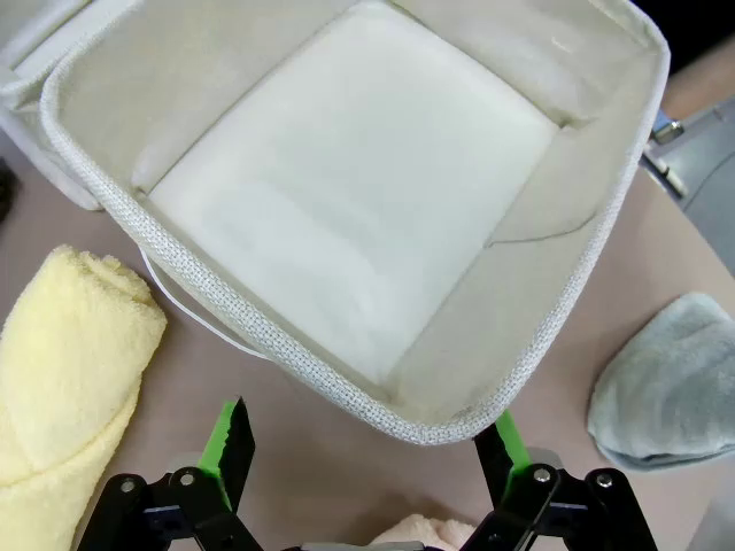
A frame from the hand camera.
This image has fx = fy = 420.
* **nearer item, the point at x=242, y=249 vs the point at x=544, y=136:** The point at x=242, y=249
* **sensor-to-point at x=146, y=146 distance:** 21.2 cm
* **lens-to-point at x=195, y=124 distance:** 24.1 cm
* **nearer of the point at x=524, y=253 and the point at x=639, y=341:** The point at x=524, y=253
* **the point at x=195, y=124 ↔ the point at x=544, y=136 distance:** 26.0 cm
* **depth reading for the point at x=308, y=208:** 26.2 cm
